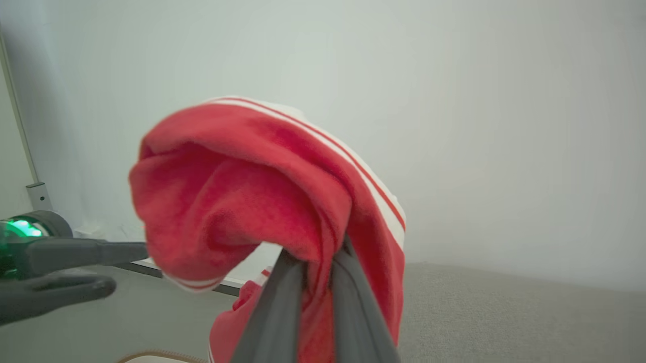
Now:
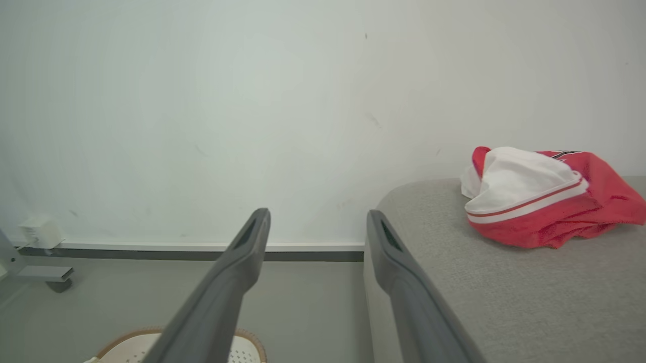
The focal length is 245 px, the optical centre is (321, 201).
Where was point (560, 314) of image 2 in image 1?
out of view
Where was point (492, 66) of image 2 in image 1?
[524, 179]
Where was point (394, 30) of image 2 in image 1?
[428, 139]
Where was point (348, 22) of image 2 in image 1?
[388, 130]
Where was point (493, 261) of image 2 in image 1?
out of view
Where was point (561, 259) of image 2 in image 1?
out of view
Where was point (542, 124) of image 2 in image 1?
[578, 238]
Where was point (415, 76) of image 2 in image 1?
[445, 179]
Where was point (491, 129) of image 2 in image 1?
[521, 235]
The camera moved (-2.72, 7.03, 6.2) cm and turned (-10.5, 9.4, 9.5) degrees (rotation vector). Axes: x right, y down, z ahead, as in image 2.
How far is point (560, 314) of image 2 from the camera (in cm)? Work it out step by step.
In image 1: out of view, so can't triangulate
Estimated depth ≈ 20.7 cm
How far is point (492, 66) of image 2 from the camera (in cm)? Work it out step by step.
In image 1: (524, 179)
Lens distortion: too large to triangulate
Estimated depth ≈ 48.8 cm
